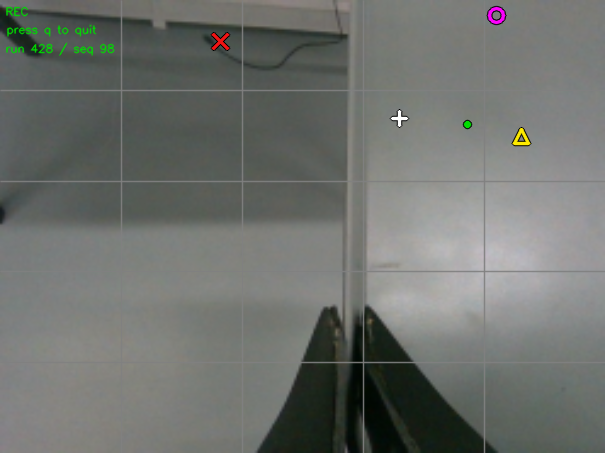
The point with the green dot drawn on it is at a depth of five inches.
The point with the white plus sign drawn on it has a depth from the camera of five inches.
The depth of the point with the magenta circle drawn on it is five inches.
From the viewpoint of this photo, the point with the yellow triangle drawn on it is five inches away.
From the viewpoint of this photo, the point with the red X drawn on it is fifty-one inches away.
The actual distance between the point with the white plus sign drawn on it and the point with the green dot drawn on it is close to one inch.
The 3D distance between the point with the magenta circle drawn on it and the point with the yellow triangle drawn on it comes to two inches.
